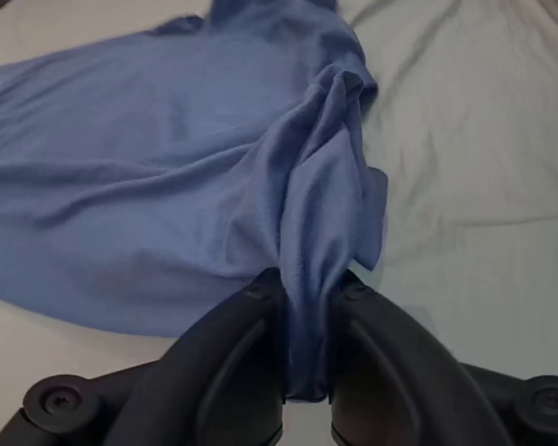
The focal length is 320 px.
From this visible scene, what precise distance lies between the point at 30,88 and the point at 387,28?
1.609ft

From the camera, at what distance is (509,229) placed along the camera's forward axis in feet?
0.564

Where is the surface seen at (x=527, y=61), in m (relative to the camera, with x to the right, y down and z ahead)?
(0.277, -0.162, 0.255)

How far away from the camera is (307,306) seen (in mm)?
96

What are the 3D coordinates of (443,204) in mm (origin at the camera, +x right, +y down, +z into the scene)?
(104, -8, 190)

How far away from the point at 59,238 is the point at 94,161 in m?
0.068

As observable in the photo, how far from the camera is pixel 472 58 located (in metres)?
0.265

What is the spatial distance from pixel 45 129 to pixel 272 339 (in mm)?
345

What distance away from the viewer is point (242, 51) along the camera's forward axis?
0.306 m

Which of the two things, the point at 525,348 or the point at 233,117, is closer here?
the point at 525,348

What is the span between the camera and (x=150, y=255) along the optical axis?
18.8 centimetres

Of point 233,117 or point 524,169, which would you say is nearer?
point 524,169

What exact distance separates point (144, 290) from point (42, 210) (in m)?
0.124

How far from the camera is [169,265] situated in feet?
0.600

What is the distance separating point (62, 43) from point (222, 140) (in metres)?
0.466

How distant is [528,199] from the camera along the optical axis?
178mm

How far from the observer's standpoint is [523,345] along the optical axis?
0.453 ft

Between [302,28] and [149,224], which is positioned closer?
[149,224]

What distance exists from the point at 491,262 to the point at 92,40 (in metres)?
0.579

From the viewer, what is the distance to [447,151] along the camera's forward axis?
0.210m

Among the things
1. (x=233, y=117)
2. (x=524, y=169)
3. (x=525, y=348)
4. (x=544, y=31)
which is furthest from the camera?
(x=544, y=31)

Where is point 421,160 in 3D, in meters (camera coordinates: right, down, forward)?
(0.100, -0.041, 0.209)

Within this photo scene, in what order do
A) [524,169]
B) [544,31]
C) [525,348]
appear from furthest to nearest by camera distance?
[544,31], [524,169], [525,348]
